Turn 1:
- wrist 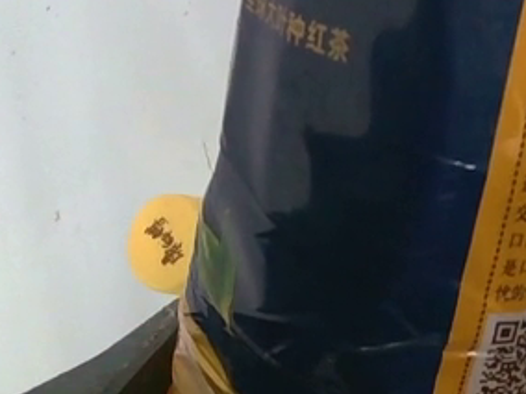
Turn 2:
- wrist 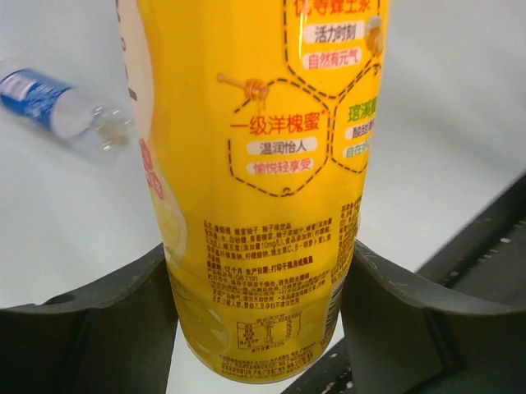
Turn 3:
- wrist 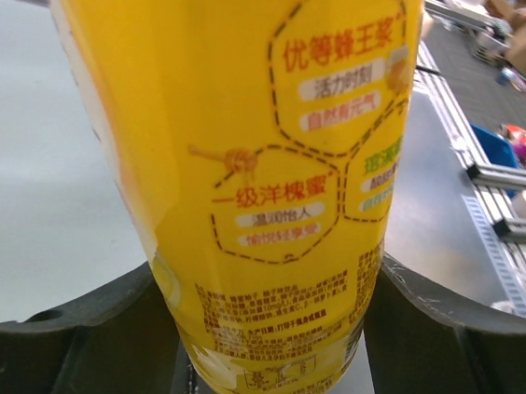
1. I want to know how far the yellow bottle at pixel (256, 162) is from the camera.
Around 5.9 centimetres.
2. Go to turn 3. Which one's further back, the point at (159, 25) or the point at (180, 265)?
The point at (180, 265) is farther.
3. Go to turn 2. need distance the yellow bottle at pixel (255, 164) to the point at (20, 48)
Approximately 52.7 centimetres.
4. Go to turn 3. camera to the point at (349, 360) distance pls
I'd estimate 11.7 centimetres.
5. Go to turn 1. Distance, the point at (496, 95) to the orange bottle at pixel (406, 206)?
roughly 1.6 centimetres
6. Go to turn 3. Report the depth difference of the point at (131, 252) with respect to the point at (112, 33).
Around 34.3 centimetres, I think.
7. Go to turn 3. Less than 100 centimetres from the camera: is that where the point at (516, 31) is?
no
